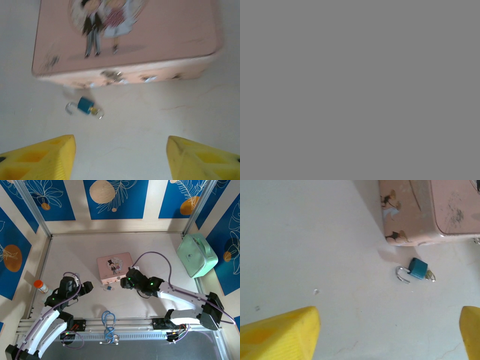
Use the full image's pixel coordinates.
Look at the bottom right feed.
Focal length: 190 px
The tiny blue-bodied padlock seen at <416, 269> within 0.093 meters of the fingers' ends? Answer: Nope.
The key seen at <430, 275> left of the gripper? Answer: Nope.
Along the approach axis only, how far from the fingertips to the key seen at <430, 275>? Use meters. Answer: 0.162
